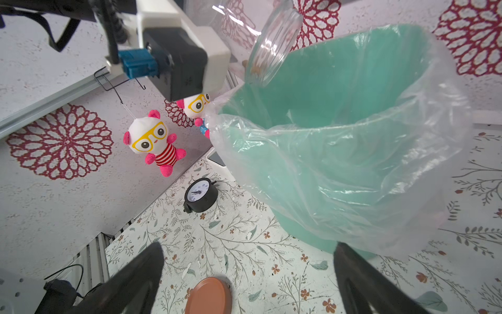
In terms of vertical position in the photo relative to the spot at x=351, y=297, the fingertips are further up.
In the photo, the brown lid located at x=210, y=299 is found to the left of the gripper.
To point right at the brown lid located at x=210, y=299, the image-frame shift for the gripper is down.
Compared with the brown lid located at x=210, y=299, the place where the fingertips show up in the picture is higher.
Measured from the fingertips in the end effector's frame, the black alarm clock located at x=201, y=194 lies 0.138 m to the left, 0.230 m down and 0.332 m forward.
